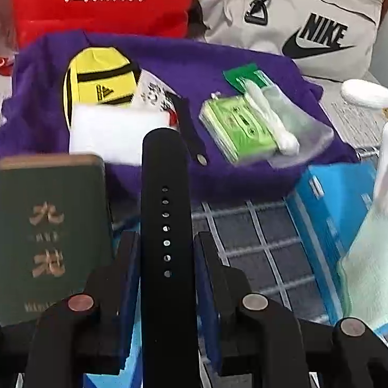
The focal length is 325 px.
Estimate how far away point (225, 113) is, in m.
0.320
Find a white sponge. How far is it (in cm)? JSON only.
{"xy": [99, 132], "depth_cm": 25.6}
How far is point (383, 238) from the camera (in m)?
0.143
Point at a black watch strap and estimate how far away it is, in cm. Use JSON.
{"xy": [165, 192], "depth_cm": 13.6}
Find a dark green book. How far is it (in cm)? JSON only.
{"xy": [46, 230], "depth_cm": 18.0}
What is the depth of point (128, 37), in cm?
37.8
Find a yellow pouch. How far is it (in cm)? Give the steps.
Location: (99, 85)
Edges: (62, 92), (137, 67)
Size in pixels = √((137 - 62)² + (92 - 67)²) = 79 px
Physical size ≈ 8.3 cm
Distance = focal length · physical size / size in pixels = 325 · 8.3 / 79 = 34.1 cm
